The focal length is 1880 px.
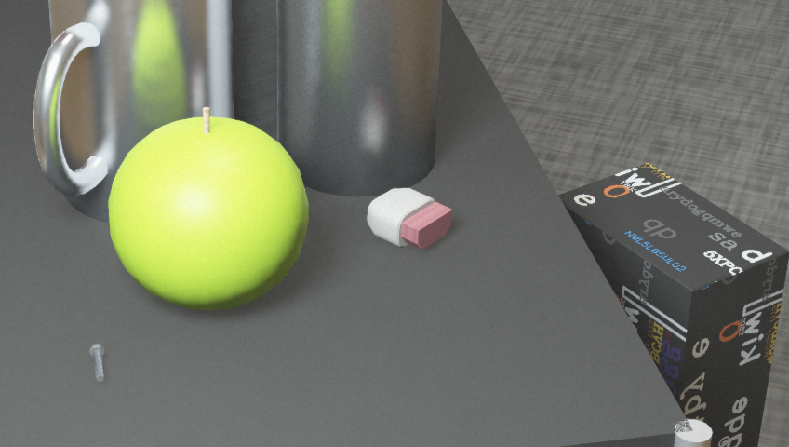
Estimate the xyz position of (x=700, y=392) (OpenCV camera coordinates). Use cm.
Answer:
(14.2, 7.8, 87.4)

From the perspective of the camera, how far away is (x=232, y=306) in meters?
0.73

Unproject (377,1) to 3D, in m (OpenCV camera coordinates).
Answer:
(-0.007, -0.091, 0.769)

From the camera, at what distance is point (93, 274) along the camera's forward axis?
2.489 feet

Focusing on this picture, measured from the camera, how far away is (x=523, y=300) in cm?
75.2

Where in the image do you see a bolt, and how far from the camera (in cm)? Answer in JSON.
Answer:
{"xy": [98, 360], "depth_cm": 70.2}

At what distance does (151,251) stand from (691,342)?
10.76 inches

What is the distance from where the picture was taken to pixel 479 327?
735 millimetres

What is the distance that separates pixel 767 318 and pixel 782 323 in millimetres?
243

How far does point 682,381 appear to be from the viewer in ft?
2.83

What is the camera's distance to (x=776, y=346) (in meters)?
1.09

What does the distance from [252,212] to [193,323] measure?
0.06 metres

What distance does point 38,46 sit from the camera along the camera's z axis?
93.1cm

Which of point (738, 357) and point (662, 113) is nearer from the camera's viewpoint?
point (738, 357)

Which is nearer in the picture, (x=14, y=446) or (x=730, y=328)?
(x=14, y=446)

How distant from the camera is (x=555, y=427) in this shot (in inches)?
26.85

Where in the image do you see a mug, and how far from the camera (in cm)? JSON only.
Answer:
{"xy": [125, 85], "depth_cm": 75.5}

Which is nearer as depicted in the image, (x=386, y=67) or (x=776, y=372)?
(x=386, y=67)

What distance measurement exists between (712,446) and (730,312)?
0.255ft
